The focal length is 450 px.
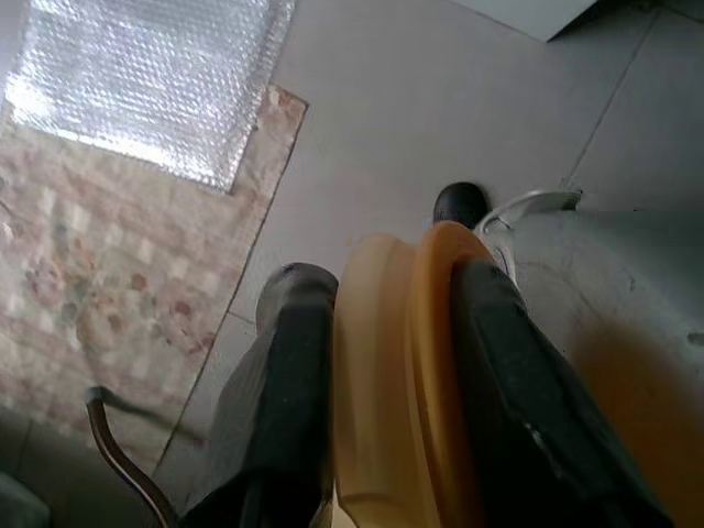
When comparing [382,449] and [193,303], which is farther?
[193,303]

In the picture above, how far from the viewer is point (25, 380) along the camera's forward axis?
714 mm

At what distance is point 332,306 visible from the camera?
0.268 ft

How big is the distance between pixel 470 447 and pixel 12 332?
85.2cm

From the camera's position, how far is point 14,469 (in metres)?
0.752

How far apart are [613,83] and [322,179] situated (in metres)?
0.389

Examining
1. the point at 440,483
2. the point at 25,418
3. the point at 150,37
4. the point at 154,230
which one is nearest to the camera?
the point at 440,483

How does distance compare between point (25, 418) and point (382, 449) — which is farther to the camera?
point (25, 418)

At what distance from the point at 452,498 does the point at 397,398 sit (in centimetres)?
1.5

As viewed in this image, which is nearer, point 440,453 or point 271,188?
point 440,453

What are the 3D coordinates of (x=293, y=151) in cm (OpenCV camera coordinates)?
(-8.7, -14.6, 59.8)

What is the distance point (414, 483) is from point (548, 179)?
1.958 feet

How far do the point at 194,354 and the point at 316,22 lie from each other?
50.2 cm

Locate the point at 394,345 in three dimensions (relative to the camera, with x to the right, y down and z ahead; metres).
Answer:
(0.006, 0.014, 0.074)

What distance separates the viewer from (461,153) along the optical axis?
58.9cm

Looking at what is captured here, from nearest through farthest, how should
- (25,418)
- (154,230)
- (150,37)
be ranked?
(150,37), (154,230), (25,418)

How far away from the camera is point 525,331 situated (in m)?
0.066

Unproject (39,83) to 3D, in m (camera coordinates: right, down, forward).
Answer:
(-0.423, -0.234, 0.585)

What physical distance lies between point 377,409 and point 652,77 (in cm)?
66.3

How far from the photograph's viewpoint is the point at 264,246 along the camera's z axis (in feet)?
2.083

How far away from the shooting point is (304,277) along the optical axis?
0.290 ft

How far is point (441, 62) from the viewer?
565 mm

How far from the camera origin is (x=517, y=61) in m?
0.559
